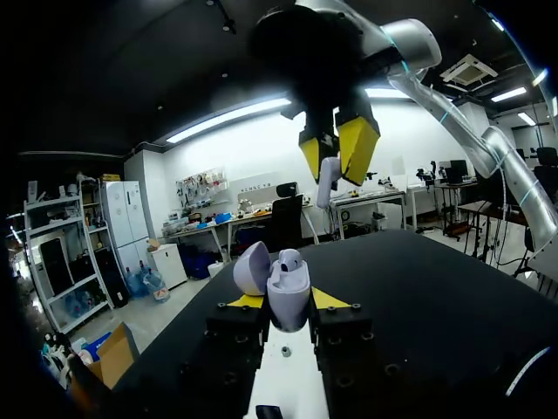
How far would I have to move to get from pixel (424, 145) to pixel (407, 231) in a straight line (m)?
3.40

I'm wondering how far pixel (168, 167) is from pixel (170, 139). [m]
0.80

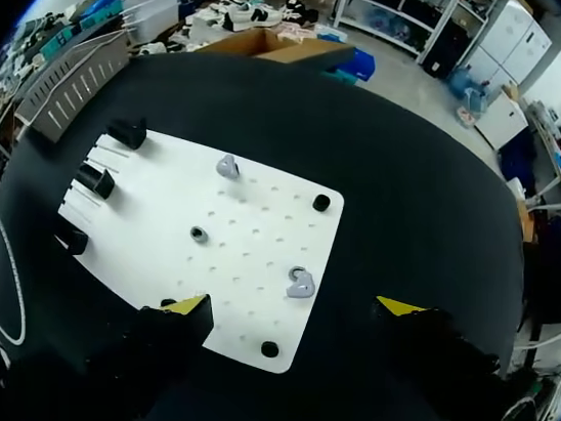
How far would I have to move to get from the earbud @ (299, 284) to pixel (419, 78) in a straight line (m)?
2.65

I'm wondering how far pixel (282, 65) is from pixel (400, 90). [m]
1.87

